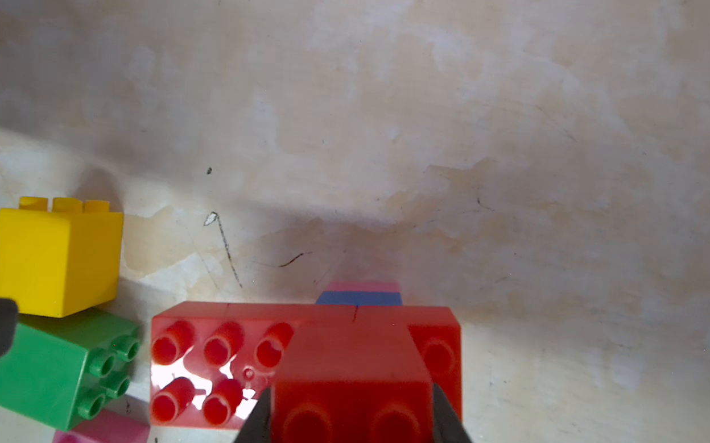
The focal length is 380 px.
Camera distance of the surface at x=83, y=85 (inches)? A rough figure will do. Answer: Maybe 7 inches.
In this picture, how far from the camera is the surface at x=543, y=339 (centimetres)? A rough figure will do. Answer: That's 17 centimetres.
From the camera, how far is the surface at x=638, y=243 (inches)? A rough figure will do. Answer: The surface at x=638, y=243 sits about 6 inches away.
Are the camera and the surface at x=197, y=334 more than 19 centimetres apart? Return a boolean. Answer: False
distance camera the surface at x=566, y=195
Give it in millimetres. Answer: About 166 millimetres from the camera.
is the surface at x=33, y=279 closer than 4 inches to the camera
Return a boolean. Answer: False
